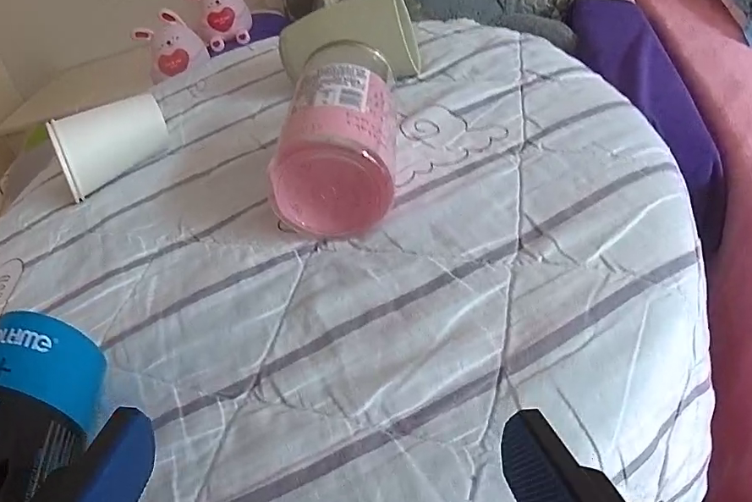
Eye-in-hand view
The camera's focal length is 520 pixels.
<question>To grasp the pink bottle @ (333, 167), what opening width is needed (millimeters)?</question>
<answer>60 mm.</answer>
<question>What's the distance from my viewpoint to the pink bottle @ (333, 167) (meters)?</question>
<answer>0.257 m.</answer>
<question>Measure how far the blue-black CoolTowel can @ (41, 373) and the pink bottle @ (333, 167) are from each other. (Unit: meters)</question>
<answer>0.171 m.</answer>
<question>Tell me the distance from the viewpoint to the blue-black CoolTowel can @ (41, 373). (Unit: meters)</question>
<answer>0.205 m.</answer>
